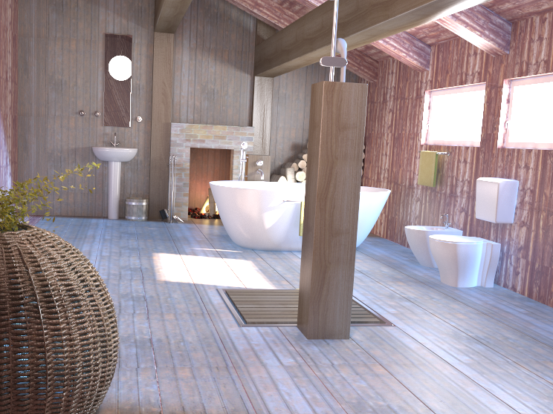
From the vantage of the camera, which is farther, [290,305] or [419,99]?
[419,99]

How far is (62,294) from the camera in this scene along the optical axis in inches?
90.4

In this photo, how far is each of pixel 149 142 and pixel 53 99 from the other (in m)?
1.35

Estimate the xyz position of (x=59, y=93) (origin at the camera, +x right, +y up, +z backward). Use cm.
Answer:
(-282, 148, -850)

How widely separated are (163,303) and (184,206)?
4.48 metres

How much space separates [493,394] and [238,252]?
375cm

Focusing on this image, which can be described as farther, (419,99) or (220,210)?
(419,99)

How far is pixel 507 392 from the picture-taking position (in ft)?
10.4

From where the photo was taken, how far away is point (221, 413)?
272 cm

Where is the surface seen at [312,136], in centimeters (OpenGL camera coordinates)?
(21, 41, -386)

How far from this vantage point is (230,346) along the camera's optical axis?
361cm

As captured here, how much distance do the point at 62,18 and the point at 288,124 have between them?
10.8 ft

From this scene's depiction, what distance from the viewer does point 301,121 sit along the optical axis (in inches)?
366

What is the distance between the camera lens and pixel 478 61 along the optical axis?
6212mm

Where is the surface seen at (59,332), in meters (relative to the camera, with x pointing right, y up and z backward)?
(-0.75, -0.43, -2.23)

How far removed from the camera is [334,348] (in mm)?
3693

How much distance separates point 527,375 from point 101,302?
88.5 inches

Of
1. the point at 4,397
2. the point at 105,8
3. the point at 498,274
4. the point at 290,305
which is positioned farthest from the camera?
the point at 105,8

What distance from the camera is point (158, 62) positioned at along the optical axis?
8659 mm

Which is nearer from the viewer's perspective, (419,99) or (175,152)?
(419,99)

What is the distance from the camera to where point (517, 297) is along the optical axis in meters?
5.30

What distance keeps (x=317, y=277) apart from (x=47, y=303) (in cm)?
186

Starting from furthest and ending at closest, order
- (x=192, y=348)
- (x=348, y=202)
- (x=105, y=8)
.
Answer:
(x=105, y=8), (x=348, y=202), (x=192, y=348)
